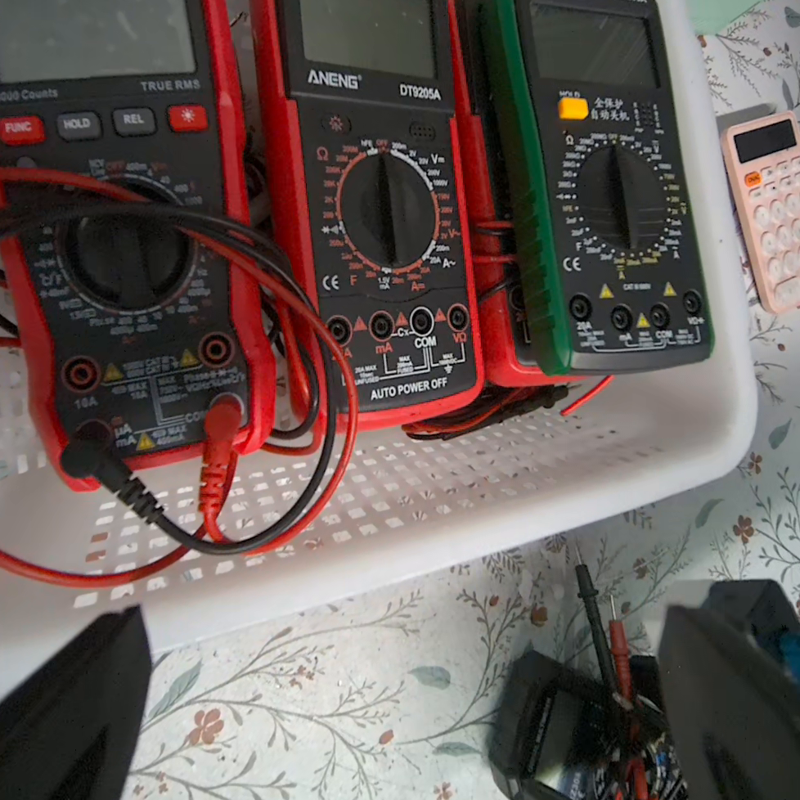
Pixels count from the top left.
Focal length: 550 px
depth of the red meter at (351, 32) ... 22 cm.
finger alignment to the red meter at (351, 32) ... 2 cm left and 9 cm up.
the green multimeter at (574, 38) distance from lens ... 25 cm.
